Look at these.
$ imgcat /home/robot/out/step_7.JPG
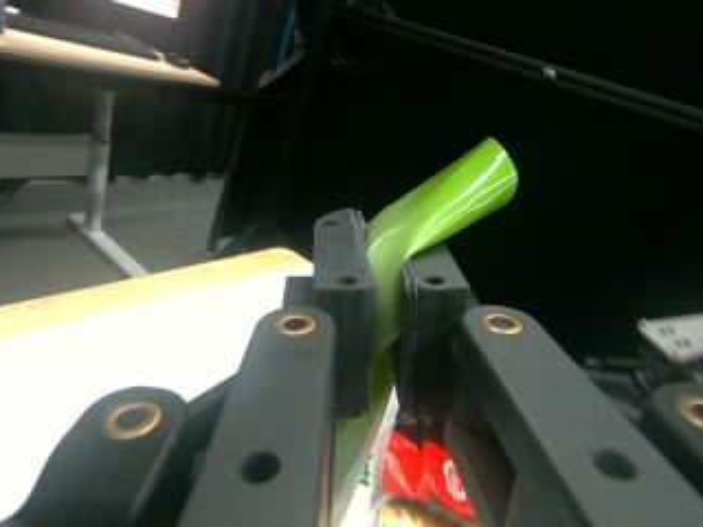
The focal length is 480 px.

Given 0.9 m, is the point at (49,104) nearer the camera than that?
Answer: no
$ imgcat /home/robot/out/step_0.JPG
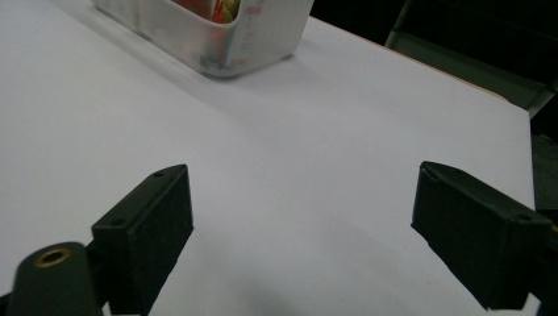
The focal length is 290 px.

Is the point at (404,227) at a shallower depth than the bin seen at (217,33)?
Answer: yes
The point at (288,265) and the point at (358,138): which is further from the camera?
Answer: the point at (358,138)
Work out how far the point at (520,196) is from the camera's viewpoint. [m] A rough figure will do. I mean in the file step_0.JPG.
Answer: 0.22 m
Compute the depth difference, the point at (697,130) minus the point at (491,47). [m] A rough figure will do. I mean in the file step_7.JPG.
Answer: -0.20 m
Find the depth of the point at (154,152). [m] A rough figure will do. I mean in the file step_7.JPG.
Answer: 2.28 m
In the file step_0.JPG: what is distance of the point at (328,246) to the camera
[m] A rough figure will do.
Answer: 0.16 m
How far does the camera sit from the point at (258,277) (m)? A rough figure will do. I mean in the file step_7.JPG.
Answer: 0.64 m
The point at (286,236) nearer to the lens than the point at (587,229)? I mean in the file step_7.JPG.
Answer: no
